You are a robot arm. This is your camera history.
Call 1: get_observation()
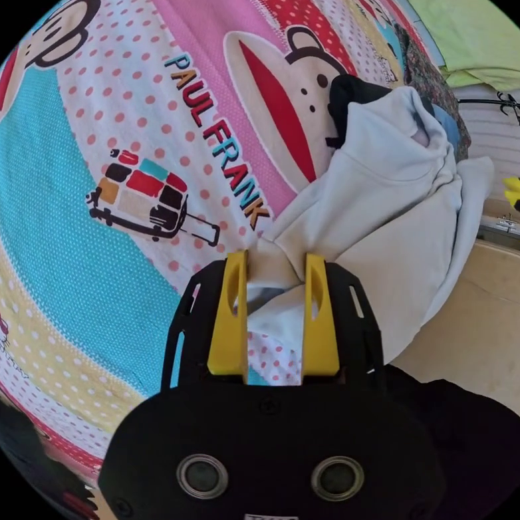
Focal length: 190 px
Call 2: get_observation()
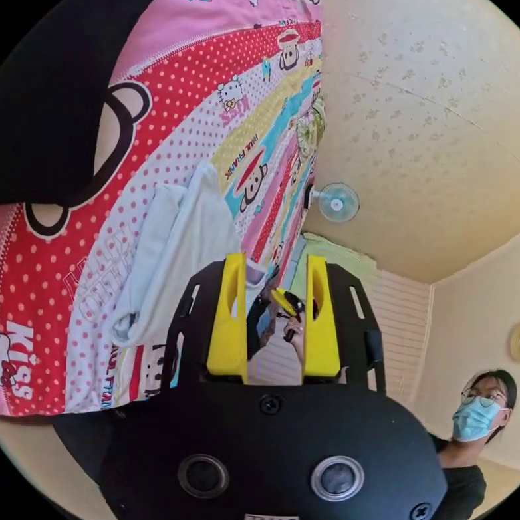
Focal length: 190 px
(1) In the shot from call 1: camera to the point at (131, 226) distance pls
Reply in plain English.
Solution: Approximately 4.5 inches.
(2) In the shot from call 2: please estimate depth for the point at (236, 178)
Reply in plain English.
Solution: Estimated at 17.8 inches.
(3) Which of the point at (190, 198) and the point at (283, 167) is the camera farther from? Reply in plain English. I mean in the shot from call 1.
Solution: the point at (283, 167)
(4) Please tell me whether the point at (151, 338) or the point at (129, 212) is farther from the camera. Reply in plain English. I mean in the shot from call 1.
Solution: Looks like the point at (151, 338).
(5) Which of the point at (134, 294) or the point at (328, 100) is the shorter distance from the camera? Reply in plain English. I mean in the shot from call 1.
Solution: I'd say the point at (134, 294).
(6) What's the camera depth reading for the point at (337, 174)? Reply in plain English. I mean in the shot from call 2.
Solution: It's 55.6 inches away.
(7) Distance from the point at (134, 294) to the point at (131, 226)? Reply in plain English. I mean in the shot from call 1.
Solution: I'd say 1.9 inches.
